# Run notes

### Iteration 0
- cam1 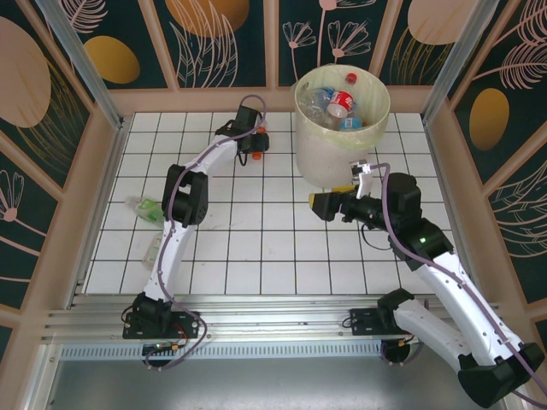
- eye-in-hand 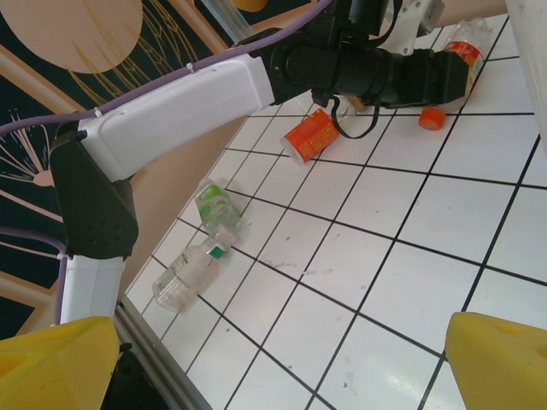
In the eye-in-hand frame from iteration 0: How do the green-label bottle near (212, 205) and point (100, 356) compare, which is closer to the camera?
point (100, 356)

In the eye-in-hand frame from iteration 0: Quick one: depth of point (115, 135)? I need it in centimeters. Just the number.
30


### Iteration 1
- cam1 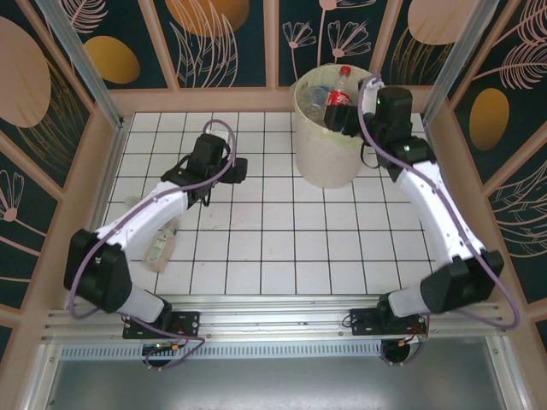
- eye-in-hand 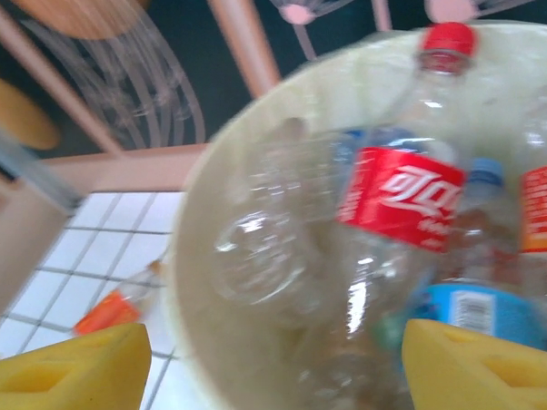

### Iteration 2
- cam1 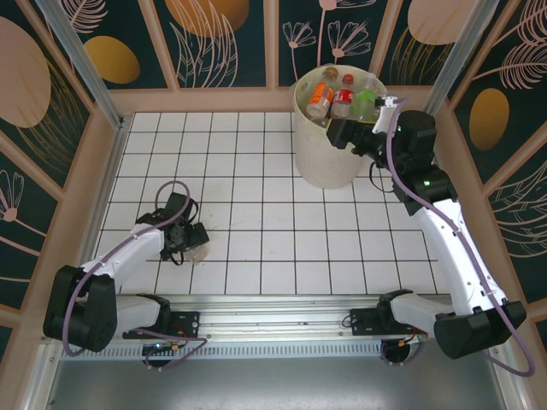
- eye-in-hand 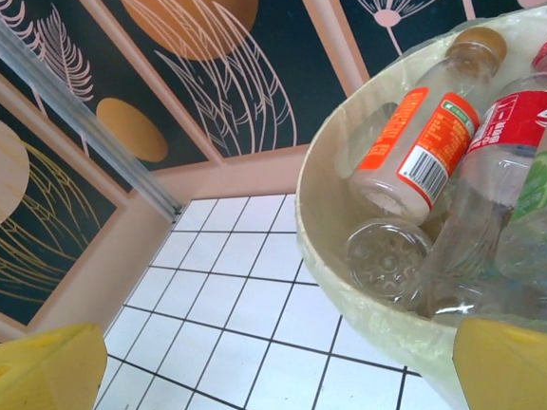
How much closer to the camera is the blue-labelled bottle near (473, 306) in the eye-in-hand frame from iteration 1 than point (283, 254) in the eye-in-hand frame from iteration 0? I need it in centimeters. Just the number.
34

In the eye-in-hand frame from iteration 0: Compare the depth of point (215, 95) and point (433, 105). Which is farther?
point (433, 105)

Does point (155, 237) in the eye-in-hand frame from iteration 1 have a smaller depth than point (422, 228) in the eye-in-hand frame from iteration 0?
no

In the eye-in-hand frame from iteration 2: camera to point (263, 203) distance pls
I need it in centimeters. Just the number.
80

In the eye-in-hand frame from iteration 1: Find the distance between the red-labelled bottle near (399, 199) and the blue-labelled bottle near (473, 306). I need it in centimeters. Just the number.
6

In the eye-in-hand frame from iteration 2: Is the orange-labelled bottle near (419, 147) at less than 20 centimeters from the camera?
no

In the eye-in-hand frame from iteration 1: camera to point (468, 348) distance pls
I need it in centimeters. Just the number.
7

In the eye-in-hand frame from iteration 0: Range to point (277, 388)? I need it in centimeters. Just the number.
40

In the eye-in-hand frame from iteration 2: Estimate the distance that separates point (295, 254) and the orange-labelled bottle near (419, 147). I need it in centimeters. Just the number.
43

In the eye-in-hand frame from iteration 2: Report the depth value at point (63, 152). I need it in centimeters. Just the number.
80

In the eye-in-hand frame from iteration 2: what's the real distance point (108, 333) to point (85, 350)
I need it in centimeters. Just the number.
78

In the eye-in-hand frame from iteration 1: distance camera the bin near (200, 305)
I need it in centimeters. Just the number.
18

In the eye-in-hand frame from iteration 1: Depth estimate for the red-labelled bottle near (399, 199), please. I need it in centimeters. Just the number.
18

